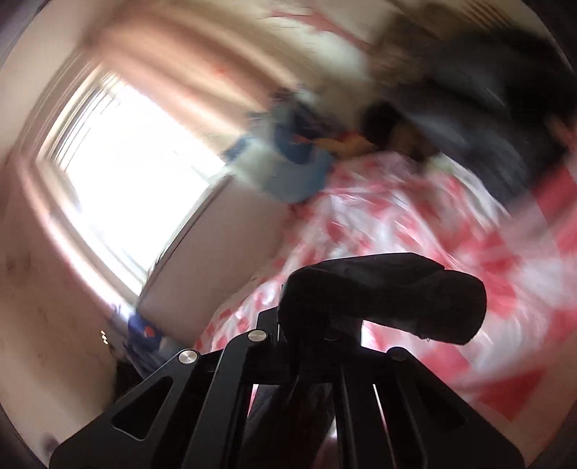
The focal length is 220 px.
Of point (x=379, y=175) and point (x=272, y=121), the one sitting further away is point (x=272, y=121).
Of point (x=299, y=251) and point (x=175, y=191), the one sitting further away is point (x=175, y=191).
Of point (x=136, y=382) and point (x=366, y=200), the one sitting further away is point (x=136, y=382).
